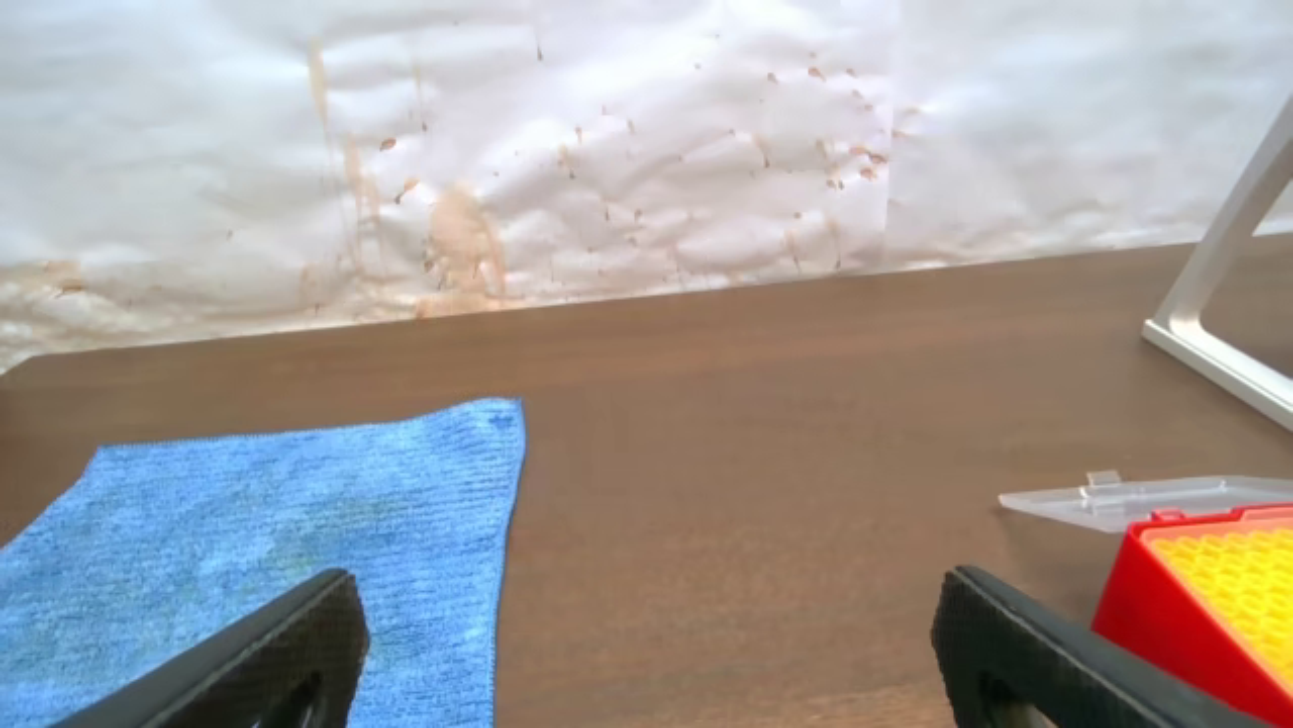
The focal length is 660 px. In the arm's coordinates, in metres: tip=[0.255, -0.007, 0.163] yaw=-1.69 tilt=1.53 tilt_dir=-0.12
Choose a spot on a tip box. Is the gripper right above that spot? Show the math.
Tip box: pixel (1213, 589)
Where the gripper would land: below the picture
Gap right in the picture ~ 0.191 m
Gap up in the picture ~ 0.107 m
Picture right, in the arm's axes = (cos(yaw), sin(yaw)) = (cos(-1.69), sin(-1.69)) = (-0.119, -0.993)
Picture up, in the arm's axes = (-sin(yaw), cos(yaw)) = (0.993, -0.119)
Move = gap right * picture right + gap up * picture up = 0.191 * (-0.119, -0.993) + 0.107 * (0.993, -0.119) = (0.084, -0.202) m
New position = tip + move = (0.255, -0.007) + (0.084, -0.202) = (0.339, -0.209) m
Distance to move = sqrt(0.084**2 + (-0.202)**2) = 0.219 m
Lined up (within 0.02 m)? 0.219 >= 0.02, so no
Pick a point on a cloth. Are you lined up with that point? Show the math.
Cloth: pixel (245, 547)
Where the gripper would land: below the picture
Gap right in the picture ~ -0.242 m
Gap up in the picture ~ 0.190 m
Picture right, in the arm's axes = (cos(yaw), sin(yaw)) = (cos(-1.69), sin(-1.69)) = (-0.119, -0.993)
Picture up, in the arm's axes = (-sin(yaw), cos(yaw)) = (0.993, -0.119)
Move = gap right * picture right + gap up * picture up = -0.242 * (-0.119, -0.993) + 0.190 * (0.993, -0.119) = (0.217, 0.218) m
New position = tip + move = (0.255, -0.007) + (0.217, 0.218) = (0.472, 0.211) m
Distance to move = sqrt(0.217**2 + 0.218**2) = 0.308 m
Lined up (within 0.02 m)? 0.308 >= 0.02, so no
